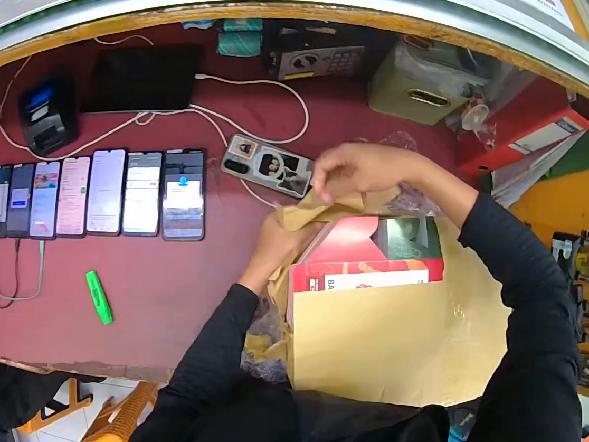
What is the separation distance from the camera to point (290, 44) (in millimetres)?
486

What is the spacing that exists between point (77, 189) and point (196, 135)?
26.6 centimetres

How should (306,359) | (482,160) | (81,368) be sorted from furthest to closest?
(482,160), (81,368), (306,359)

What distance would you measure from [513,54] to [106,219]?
2.106 ft

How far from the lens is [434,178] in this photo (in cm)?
33.7

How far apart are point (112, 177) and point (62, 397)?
1.100 meters

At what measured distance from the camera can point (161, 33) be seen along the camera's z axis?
1.965 feet

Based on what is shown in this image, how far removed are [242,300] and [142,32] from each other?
1.980ft

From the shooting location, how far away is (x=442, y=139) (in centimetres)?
64.2

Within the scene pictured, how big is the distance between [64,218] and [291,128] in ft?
1.619

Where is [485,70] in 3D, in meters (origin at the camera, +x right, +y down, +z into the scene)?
(0.346, -0.270, 0.464)

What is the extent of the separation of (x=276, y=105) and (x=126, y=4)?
0.433 meters

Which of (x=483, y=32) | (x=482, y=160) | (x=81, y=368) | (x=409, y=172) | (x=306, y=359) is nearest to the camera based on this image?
(x=483, y=32)

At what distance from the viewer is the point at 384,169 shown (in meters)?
0.351

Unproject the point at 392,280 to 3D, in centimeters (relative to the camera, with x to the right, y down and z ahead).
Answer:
(12.6, 7.5, 39.8)

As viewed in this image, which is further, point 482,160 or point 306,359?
point 482,160

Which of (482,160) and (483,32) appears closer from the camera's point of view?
(483,32)

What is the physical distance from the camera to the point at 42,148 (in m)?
0.501

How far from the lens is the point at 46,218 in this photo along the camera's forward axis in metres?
0.517

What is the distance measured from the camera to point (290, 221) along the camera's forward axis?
1.415 feet

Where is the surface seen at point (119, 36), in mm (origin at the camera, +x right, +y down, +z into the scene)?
(-355, -392, 525)

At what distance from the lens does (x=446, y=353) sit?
396 mm

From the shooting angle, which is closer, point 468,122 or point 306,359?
point 306,359
